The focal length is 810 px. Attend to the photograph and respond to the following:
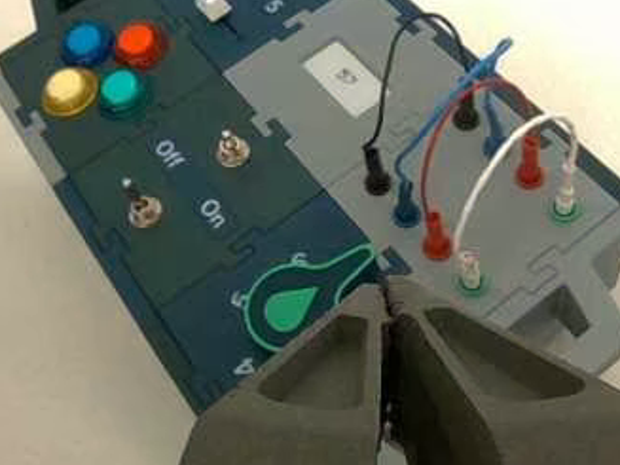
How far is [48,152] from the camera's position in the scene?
444mm

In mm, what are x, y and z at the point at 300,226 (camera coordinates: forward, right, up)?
(391, -4, 3)

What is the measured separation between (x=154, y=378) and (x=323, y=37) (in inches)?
8.34

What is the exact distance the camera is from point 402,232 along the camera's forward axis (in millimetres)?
380

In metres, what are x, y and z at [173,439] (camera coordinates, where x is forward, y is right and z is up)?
(0.442, -0.072, -0.109)

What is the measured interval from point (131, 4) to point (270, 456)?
0.448 m

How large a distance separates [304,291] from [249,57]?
15.8 cm

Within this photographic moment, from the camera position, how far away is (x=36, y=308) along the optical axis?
0.494 metres

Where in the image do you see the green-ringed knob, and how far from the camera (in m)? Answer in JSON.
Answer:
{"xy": [292, 304], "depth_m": 0.349}

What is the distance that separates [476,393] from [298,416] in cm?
2.0

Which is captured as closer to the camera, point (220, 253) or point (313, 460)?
point (313, 460)

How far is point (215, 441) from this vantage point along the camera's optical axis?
0.266 ft

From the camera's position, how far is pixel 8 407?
47.0 centimetres

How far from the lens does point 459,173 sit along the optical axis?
0.388m

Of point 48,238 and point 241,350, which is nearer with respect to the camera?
point 241,350

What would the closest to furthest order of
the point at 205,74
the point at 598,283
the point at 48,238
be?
1. the point at 598,283
2. the point at 205,74
3. the point at 48,238

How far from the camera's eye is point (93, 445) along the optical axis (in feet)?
1.477

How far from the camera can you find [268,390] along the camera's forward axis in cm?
9.3
